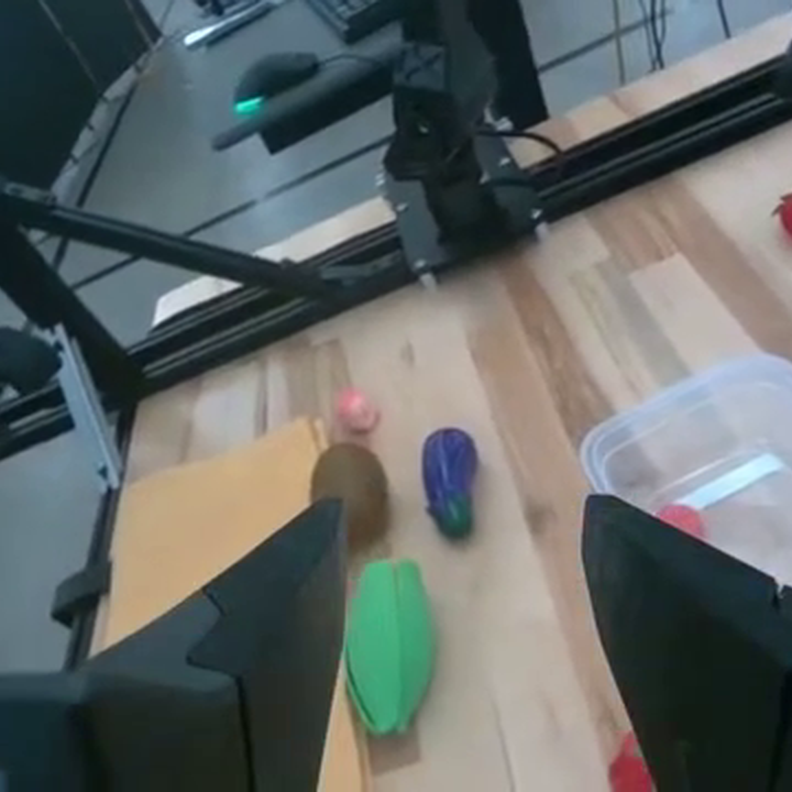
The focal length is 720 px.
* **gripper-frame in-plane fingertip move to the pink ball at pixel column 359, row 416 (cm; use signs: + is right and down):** [-4.1, 14.2]
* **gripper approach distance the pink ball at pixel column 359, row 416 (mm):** 397
